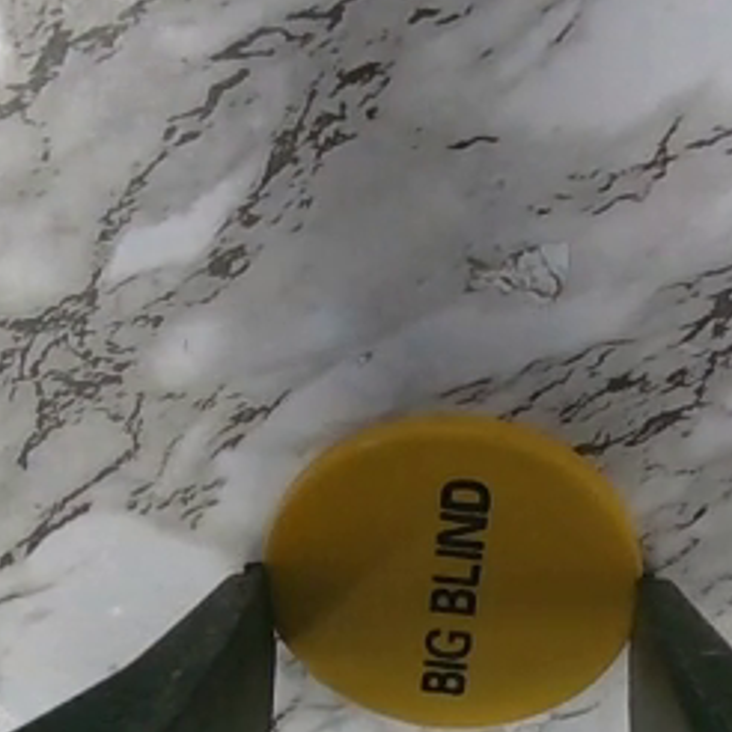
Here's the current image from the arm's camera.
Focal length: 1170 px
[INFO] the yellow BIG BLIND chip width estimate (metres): 0.046
